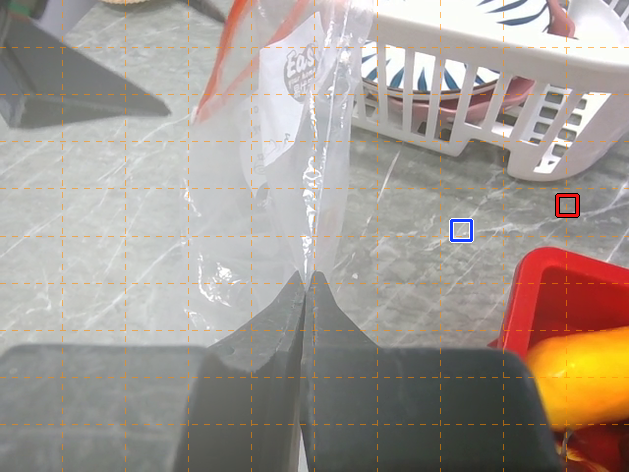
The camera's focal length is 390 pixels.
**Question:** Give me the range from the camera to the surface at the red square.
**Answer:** 343 millimetres.

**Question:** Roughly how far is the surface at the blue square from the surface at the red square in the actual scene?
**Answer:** Roughly 98 millimetres.

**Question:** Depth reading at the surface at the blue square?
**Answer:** Somewhere near 344 millimetres.

